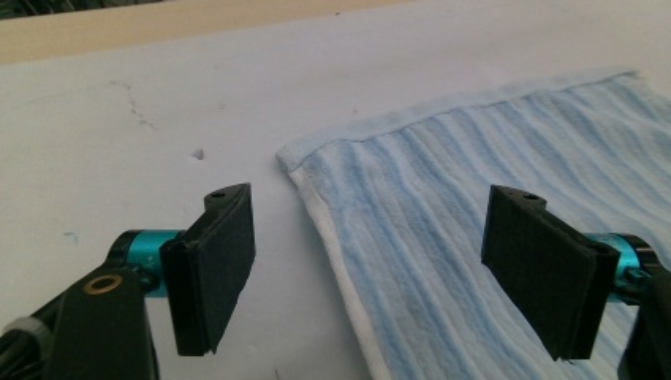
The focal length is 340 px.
The depth of the towel at (475, 149) is 7.4 inches.
The extra depth of the spot at (496, 136) over the spot at (116, 295) is 5.4 inches.
The towel at (475, 149) and the spot at (565, 154) are 2.1 inches apart.
Relative to the spot at (13, 163), the spot at (49, 37) is further back by 2.2 inches.
Measured from the camera, the spot at (404, 219) is 6.2 inches away.
